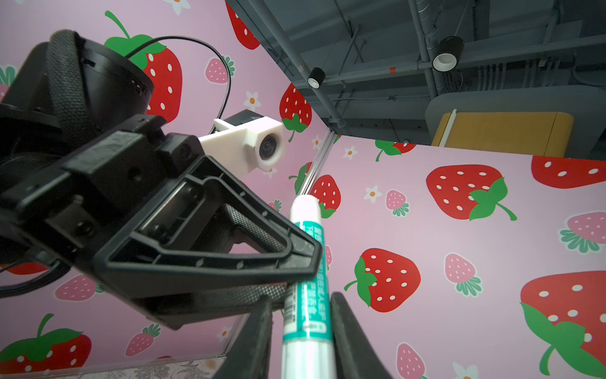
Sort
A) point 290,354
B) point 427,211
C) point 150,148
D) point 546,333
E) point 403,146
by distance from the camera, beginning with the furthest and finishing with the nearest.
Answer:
point 403,146, point 427,211, point 546,333, point 150,148, point 290,354

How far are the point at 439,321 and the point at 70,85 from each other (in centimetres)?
68.8

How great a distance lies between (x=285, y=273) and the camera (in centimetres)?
8.7

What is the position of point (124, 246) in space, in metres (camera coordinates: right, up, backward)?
(-0.067, -0.022, -0.082)

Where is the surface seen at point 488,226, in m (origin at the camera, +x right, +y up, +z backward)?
(0.457, -0.091, -0.512)

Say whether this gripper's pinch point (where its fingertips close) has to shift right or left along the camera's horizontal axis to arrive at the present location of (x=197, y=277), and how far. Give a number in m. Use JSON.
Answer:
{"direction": "left", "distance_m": 0.041}

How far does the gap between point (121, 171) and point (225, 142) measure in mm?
66

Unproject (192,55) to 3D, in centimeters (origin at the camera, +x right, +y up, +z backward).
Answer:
(-26.6, 30.5, -53.0)

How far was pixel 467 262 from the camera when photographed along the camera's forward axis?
0.507 meters

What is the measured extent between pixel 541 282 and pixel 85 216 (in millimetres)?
689

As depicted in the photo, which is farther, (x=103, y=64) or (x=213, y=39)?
(x=213, y=39)

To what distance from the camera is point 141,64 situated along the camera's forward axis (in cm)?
47.2

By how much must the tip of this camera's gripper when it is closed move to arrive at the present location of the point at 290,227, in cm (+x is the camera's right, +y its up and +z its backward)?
(-0.5, 3.2, -0.6)

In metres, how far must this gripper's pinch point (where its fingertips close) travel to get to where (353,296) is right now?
0.610

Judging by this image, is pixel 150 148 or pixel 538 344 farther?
pixel 538 344

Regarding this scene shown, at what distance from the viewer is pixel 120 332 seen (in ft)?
1.840

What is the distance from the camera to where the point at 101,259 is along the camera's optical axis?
0.077 metres

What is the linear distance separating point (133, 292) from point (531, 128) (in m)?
2.110

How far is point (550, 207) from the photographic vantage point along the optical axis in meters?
0.463

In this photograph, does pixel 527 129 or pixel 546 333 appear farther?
pixel 527 129

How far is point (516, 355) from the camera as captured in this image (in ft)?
1.341

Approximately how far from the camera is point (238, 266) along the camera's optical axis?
88 mm

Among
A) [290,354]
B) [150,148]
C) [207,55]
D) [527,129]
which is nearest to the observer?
[290,354]

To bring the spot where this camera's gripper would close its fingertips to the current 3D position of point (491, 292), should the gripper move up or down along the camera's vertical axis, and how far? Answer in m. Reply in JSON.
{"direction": "down", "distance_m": 0.165}

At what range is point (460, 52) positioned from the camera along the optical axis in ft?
4.643

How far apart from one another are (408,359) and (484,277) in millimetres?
248

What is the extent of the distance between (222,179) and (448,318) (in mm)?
606
